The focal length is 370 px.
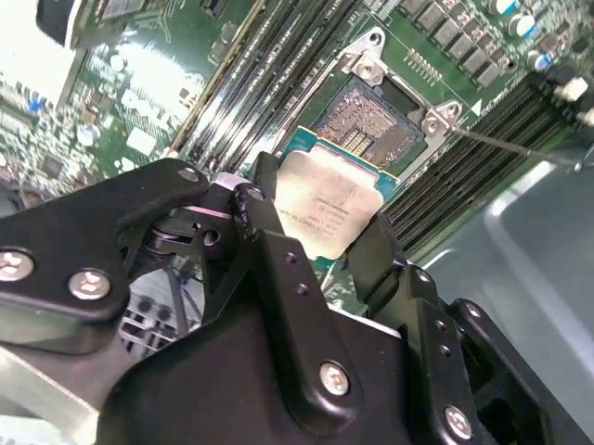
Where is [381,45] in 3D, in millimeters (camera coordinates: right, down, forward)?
(41, -84, 175)

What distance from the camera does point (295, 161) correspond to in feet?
0.437

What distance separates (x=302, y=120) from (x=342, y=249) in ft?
0.256

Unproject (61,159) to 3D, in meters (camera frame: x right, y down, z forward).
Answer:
(-0.135, -0.035, 0.210)

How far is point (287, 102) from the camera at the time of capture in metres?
0.190

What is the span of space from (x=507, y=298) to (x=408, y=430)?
14.6 centimetres

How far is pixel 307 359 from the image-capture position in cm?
6.2

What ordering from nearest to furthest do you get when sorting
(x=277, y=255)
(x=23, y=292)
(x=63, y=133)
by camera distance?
(x=23, y=292)
(x=277, y=255)
(x=63, y=133)

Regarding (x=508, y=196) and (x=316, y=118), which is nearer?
(x=316, y=118)

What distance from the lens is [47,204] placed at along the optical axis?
0.071m

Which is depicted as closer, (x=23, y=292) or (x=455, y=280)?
(x=23, y=292)

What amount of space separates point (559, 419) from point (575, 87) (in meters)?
0.154

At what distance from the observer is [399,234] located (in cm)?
23.7

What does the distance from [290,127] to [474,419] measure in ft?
0.524

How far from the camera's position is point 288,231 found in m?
0.150

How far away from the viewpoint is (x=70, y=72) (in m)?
0.179

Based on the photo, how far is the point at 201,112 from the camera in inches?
7.60

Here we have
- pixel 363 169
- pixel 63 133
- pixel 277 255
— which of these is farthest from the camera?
pixel 63 133

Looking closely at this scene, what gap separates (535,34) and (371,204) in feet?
0.401

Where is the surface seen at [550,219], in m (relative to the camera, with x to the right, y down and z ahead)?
(0.133, -0.001, 0.190)

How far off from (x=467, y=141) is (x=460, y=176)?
0.87 inches

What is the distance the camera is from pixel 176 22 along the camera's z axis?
171 mm

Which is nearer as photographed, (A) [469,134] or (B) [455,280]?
(A) [469,134]
